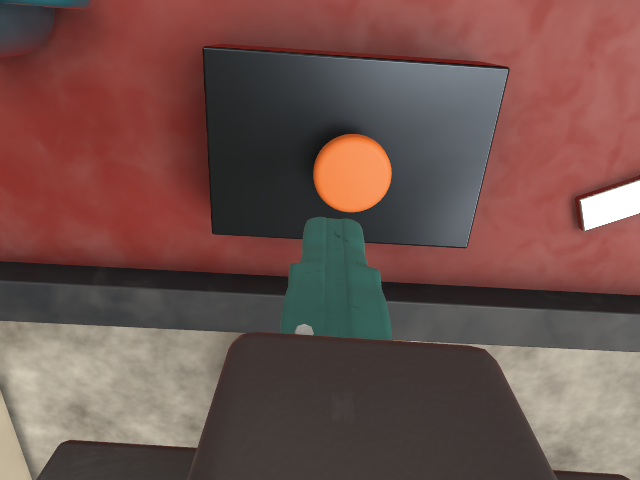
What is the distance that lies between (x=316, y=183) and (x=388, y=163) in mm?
41

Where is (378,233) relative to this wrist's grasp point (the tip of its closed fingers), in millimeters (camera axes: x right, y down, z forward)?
(36, -4, 129)

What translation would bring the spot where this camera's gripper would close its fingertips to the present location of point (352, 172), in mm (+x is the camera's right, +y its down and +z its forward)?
(13, -36, 69)

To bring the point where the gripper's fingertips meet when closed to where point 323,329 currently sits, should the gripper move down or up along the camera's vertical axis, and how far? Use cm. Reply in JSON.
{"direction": "down", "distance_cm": 2.2}

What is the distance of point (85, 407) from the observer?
1606mm

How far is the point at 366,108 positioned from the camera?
0.261 m

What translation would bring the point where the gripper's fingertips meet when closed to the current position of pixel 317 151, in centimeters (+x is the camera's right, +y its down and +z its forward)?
(-0.6, -5.5, 10.4)

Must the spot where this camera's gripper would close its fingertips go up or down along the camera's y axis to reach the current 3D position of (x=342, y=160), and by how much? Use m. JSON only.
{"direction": "up", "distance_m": 0.042}

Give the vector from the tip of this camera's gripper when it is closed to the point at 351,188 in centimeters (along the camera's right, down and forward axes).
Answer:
(1.3, -2.8, 7.3)

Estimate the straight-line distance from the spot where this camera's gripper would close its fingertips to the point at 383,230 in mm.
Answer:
134

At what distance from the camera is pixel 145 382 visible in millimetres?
1552

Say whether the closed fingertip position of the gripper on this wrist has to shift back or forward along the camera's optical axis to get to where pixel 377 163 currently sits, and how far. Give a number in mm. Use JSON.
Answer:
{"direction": "forward", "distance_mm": 66}

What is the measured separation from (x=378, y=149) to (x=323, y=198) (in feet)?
0.134

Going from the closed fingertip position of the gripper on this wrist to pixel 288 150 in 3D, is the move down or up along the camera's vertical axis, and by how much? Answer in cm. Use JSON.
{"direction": "up", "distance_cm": 5.6}

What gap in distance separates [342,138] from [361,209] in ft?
0.137

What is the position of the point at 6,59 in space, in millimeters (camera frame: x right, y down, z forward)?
(-215, -124, 295)

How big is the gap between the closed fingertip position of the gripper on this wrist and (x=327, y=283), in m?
0.049

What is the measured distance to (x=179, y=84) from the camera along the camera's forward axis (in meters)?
0.302

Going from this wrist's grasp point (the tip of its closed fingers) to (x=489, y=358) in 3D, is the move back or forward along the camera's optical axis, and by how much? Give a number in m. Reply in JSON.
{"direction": "back", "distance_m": 0.120}

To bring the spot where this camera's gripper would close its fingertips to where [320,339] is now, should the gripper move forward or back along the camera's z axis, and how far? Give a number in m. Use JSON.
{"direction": "back", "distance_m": 0.119}
